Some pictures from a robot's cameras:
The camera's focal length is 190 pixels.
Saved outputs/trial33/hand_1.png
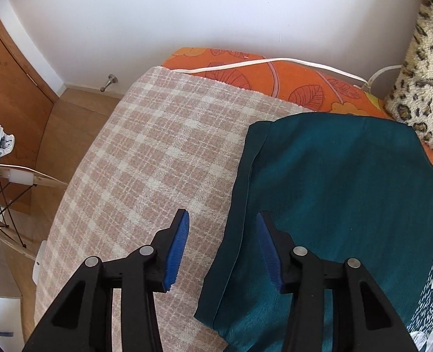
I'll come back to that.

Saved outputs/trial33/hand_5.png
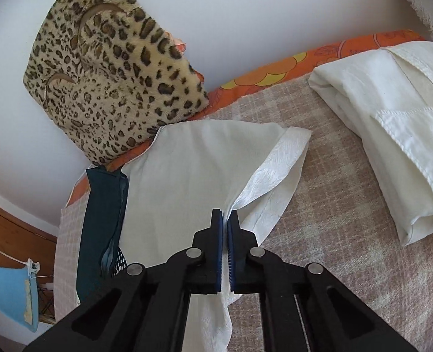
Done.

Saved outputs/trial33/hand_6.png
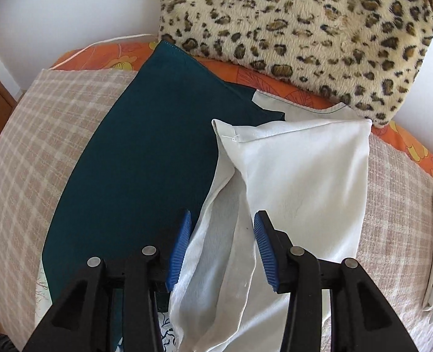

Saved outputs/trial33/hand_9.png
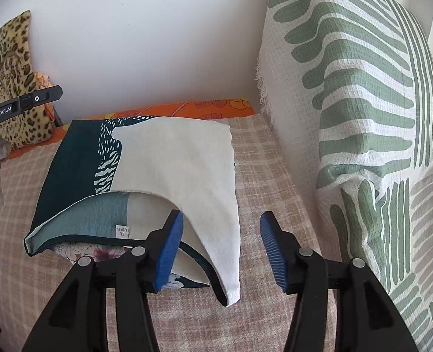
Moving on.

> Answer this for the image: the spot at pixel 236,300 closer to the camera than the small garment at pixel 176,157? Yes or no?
Yes
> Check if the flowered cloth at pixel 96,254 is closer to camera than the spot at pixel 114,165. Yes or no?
Yes
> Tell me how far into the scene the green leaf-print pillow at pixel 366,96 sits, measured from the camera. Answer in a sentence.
The depth of the green leaf-print pillow at pixel 366,96 is 182 mm.
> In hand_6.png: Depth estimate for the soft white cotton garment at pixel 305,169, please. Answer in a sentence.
From where the picture was taken, the soft white cotton garment at pixel 305,169 is about 151 mm away.
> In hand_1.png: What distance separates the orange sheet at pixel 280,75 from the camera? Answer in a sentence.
Looking through the camera, the orange sheet at pixel 280,75 is about 210 mm away.
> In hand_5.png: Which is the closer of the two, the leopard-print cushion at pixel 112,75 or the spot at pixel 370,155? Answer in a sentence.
The leopard-print cushion at pixel 112,75 and the spot at pixel 370,155 differ in depth, and the closer of them is the spot at pixel 370,155.
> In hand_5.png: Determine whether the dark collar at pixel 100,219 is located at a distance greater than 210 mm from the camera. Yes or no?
Yes
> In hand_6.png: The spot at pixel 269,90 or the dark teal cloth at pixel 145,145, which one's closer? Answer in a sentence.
Of the dark teal cloth at pixel 145,145 and the spot at pixel 269,90, the shallower in depth is the dark teal cloth at pixel 145,145.
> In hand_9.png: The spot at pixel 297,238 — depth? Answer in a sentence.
The camera is separated from the spot at pixel 297,238 by 207 mm.
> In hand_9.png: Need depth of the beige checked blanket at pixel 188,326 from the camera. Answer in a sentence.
The beige checked blanket at pixel 188,326 appears at a camera distance of 151 mm.
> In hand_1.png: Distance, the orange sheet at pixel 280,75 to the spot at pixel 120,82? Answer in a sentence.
From the orange sheet at pixel 280,75 to the spot at pixel 120,82 it is 653 mm.
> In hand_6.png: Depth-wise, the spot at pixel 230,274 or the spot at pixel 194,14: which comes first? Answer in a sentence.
For the spot at pixel 230,274 versus the spot at pixel 194,14, closer to the camera is the spot at pixel 230,274.
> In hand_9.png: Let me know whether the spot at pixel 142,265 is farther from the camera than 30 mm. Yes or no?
Yes
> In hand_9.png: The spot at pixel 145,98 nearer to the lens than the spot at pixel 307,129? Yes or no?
No
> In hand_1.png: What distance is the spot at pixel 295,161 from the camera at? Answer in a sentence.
Relative to the camera, the spot at pixel 295,161 sits at a depth of 150 mm.
